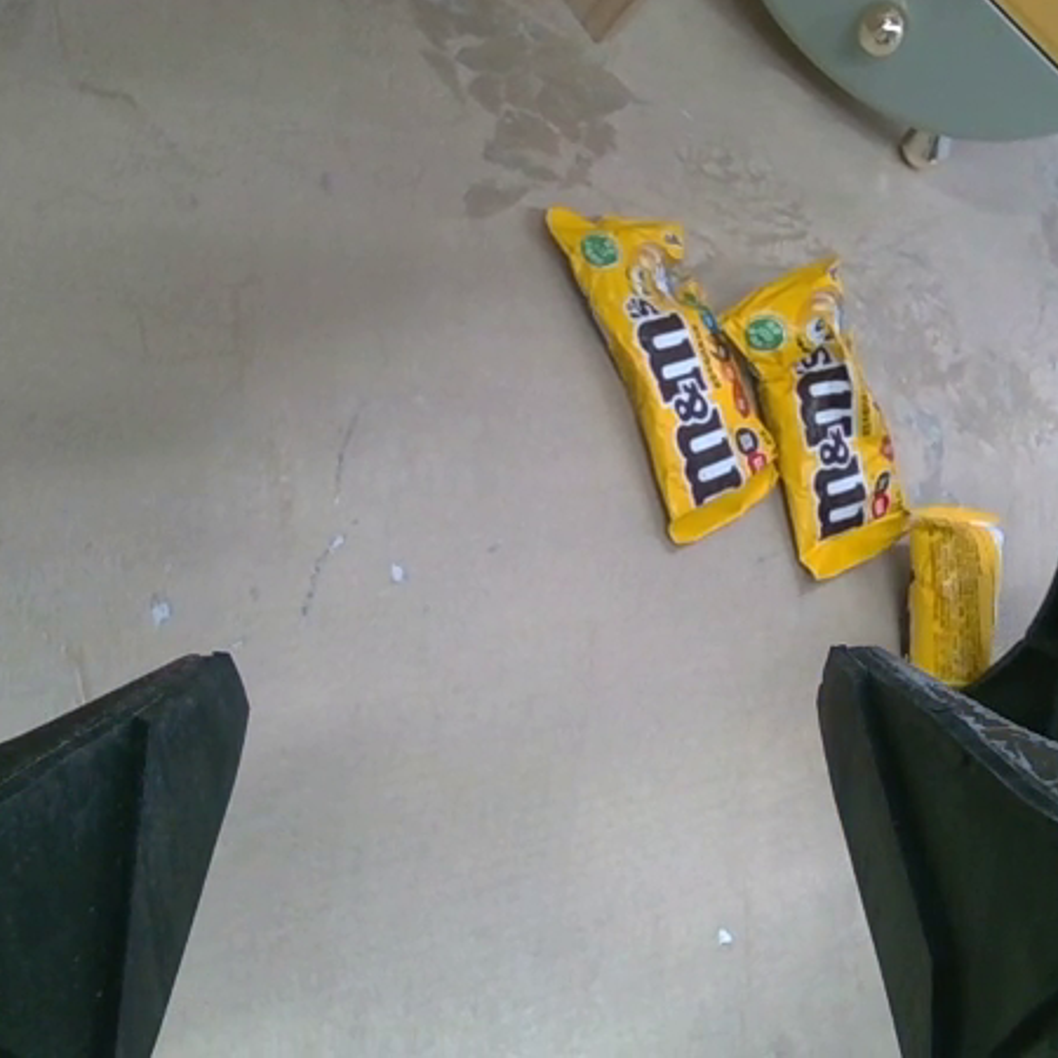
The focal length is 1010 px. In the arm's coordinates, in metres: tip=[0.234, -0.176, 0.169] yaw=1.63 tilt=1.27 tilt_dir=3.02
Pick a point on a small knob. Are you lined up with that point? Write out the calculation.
Small knob: pixel (885, 22)
Going straight down, the gripper lands at: (253, 784)
Gap right in the image ≈ 0.214 m
Gap up in the image ≈ 0.334 m
Image right, in the arm's axes = (cos(yaw), sin(yaw)) = (cos(1.63), sin(1.63)) = (-0.059, 0.998)
Image up, in the arm's axes = (-sin(yaw), cos(yaw)) = (-0.998, -0.059)
Move = gap right × image right + gap up × image up = 0.214 × (-0.059, 0.998) + 0.334 × (-0.998, -0.059) = (-0.346, 0.194) m
Target = tip + move = (0.234, -0.176) + (-0.346, 0.194) = (-0.112, 0.018) m
Distance to move = √((-0.346)² + 0.194²) = 0.397 m
Lined up (within 0.02 m)? 0.397 ≥ 0.02, so no
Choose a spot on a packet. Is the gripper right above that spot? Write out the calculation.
Packet: pixel (706, 436)
Going straight down, the gripper lands at: (253, 784)
Gap right in the image ≈ 0.144 m
Gap up in the image ≈ 0.133 m
Image right, in the arm's axes = (cos(yaw), sin(yaw)) = (cos(1.63), sin(1.63)) = (-0.059, 0.998)
Image up, in the arm's axes = (-sin(yaw), cos(yaw)) = (-0.998, -0.059)
Move = gap right × image right + gap up × image up = 0.144 × (-0.059, 0.998) + 0.133 × (-0.998, -0.059) = (-0.141, 0.136) m
Target = tip + move = (0.234, -0.176) + (-0.141, 0.136) = (0.093, -0.040) m
Distance to move = √((-0.141)² + 0.136²) = 0.196 m
Lined up (within 0.02 m)? 0.196 ≥ 0.02, so no
